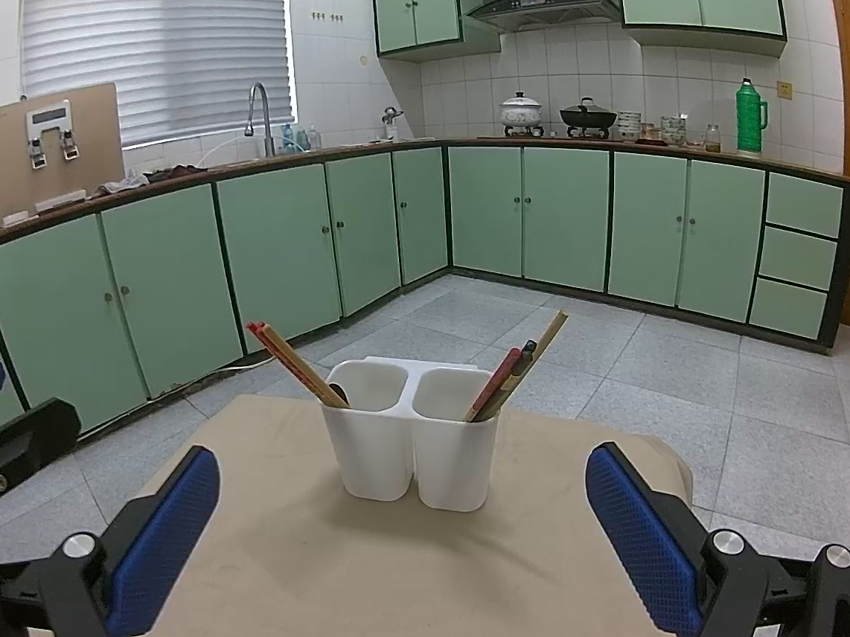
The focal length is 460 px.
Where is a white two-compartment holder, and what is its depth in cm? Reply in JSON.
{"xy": [400, 429], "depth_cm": 35.5}
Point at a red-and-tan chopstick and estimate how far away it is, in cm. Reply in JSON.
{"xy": [259, 329], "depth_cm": 30.7}
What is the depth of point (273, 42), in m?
1.98
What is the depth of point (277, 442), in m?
0.50
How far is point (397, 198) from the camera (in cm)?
215.0
